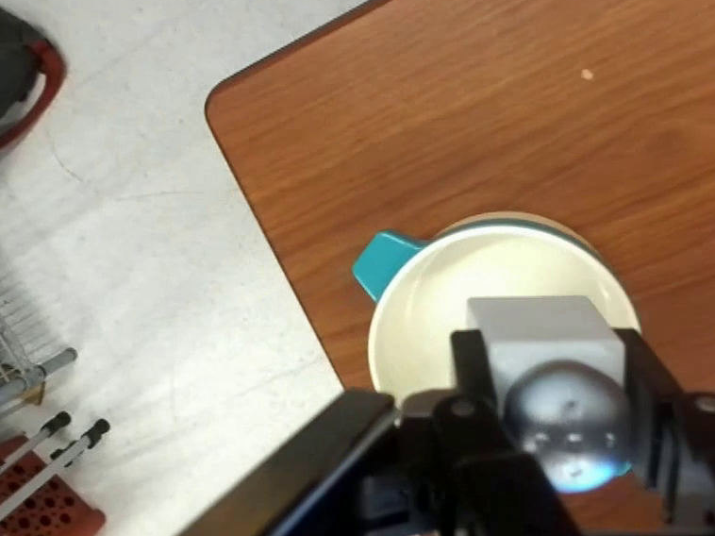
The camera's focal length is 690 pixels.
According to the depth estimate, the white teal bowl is 0.37 m from the camera.
